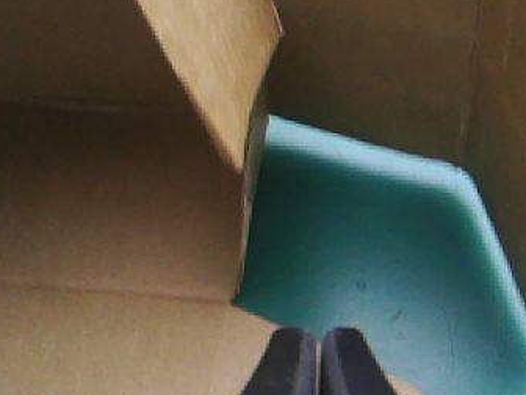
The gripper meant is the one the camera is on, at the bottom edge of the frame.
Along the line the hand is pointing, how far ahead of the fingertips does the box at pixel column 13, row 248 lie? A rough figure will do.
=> approx. 24 centimetres
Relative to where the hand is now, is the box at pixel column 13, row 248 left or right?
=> left
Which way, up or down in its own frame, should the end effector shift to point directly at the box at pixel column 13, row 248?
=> down
